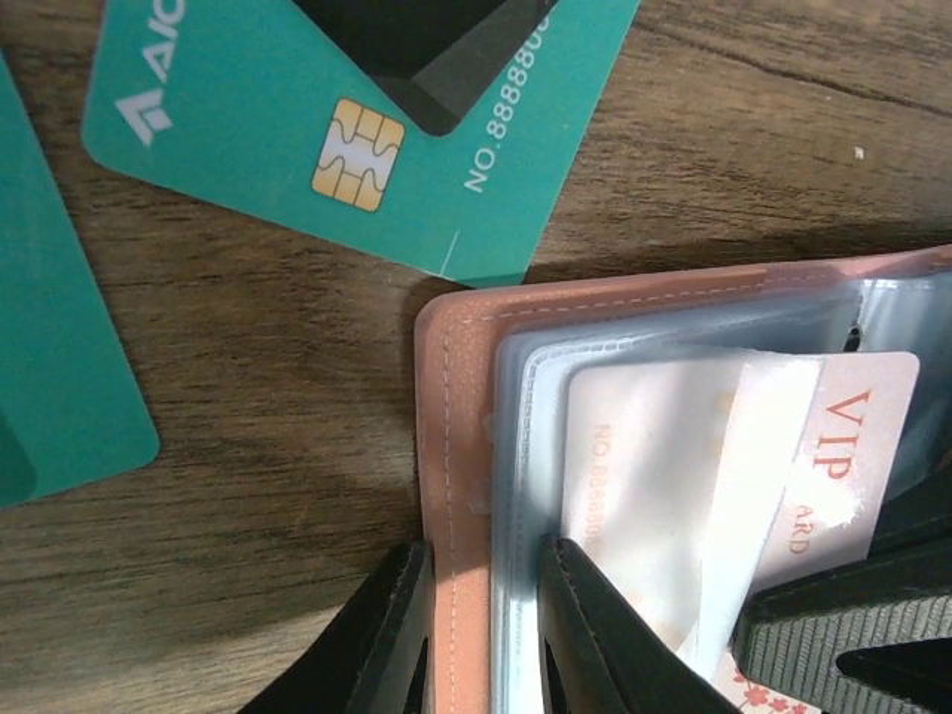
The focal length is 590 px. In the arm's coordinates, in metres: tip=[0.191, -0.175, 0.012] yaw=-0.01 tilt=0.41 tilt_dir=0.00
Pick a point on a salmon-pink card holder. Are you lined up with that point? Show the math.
Salmon-pink card holder: at (454, 448)
Going straight down, the gripper lands at: (485, 574)
Error right in the picture ≈ -0.003 m
Error up in the picture ≈ 0.024 m
Picture right, in the arm's axes = (cos(yaw), sin(yaw)) = (cos(-0.01), sin(-0.01)) = (1.000, -0.010)
Picture up, in the arm's axes = (-sin(yaw), cos(yaw)) = (0.010, 1.000)
Move = error right × picture right + error up × picture up = -0.003 × (1.000, -0.010) + 0.024 × (0.010, 1.000) = (-0.003, 0.024) m
Target = tip + move = (0.191, -0.175) + (-0.003, 0.024) = (0.188, -0.151) m
Distance to move = √((-0.003)² + 0.024²) = 0.024 m
Lined up (within 0.02 m)? 0.024 ≥ 0.02, so no
